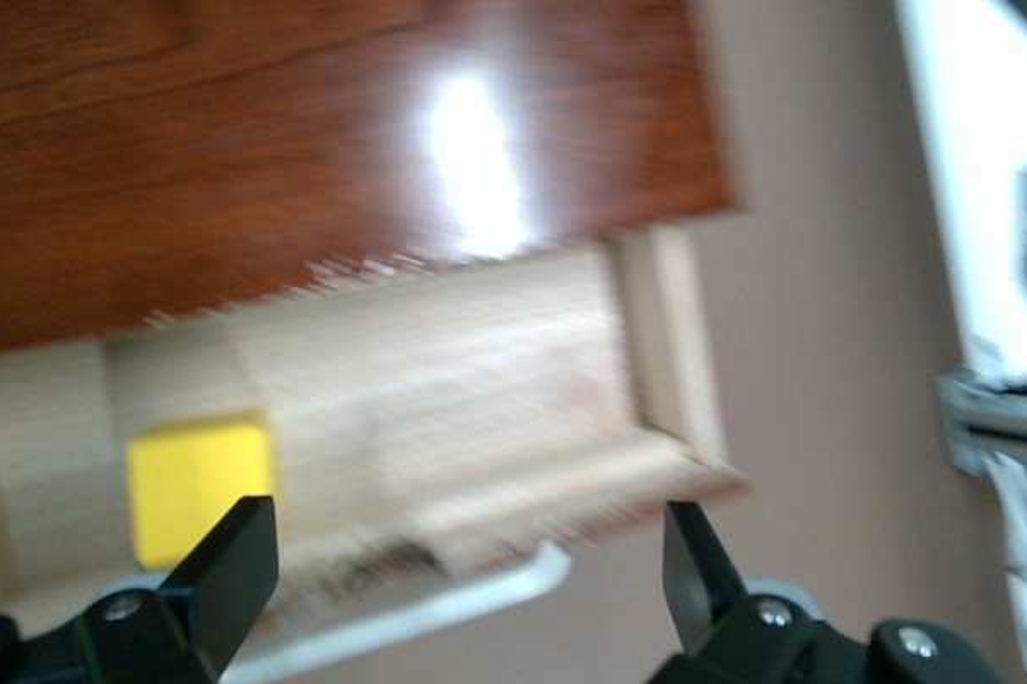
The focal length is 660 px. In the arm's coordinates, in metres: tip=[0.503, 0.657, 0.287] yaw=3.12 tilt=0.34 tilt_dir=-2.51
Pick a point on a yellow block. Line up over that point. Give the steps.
Yellow block: at (192, 469)
Spot straight below the gripper: (403, 427)
Gap right in the image ≈ -0.085 m
Gap up in the image ≈ -0.004 m
Image right, in the arm's axes = (cos(yaw), sin(yaw)) = (cos(3.12), sin(3.12)) = (-1.000, 0.022)
Image up, in the arm's axes = (-sin(yaw), cos(yaw)) = (-0.022, -1.000)
Move = gap right × image right + gap up × image up = -0.085 × (-1.000, 0.022) + (-0.004) × (-0.022, -1.000) = (0.085, 0.002) m
Goal = tip + move = (0.503, 0.657) + (0.085, 0.002) = (0.588, 0.659) m
Distance to move = √(0.085² + 0.002²) = 0.085 m
Lined up before the move (within 0.02 m)? 0.085 ≥ 0.02, so no
